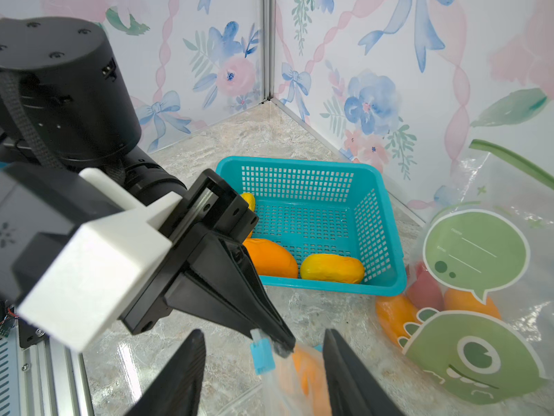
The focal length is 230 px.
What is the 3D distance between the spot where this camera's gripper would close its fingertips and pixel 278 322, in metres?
0.051

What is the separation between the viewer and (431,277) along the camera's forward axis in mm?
351

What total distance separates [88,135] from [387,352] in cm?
50.3

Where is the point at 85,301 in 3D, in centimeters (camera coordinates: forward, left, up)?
(6.0, 5.1, -2.3)

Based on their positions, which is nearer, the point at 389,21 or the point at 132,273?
the point at 132,273

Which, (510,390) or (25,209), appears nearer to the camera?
(25,209)

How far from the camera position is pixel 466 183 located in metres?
0.306

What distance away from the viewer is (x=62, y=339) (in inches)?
2.34

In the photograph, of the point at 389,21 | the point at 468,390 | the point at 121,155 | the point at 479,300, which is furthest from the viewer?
the point at 389,21

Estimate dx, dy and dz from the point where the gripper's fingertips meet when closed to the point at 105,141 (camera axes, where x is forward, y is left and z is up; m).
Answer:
(0.041, 0.100, 0.088)

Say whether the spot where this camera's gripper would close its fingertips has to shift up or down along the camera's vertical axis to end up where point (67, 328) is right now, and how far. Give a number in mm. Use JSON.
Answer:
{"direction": "up", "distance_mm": 21}

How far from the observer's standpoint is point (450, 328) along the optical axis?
35.2 centimetres

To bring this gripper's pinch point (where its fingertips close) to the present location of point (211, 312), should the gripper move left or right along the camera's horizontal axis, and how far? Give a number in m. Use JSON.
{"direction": "left", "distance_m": 0.034}

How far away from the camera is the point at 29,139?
0.124 meters

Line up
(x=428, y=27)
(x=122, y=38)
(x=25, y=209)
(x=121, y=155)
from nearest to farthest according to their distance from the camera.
(x=25, y=209), (x=121, y=155), (x=428, y=27), (x=122, y=38)

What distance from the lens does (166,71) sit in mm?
629

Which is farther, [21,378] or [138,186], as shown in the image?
[21,378]

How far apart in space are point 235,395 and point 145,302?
339 mm

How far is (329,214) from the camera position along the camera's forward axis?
0.571 meters

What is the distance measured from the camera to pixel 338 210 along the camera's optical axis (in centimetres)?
57.7

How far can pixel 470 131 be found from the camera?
43.6cm

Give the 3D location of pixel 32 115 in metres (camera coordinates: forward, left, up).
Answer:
(0.112, 0.123, 0.043)

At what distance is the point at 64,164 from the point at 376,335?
495 mm

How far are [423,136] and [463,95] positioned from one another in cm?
9.6

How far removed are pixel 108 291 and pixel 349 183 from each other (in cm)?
53.2

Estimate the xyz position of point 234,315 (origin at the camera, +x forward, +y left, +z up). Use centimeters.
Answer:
(13.4, 2.5, -5.8)

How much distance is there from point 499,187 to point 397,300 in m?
0.205
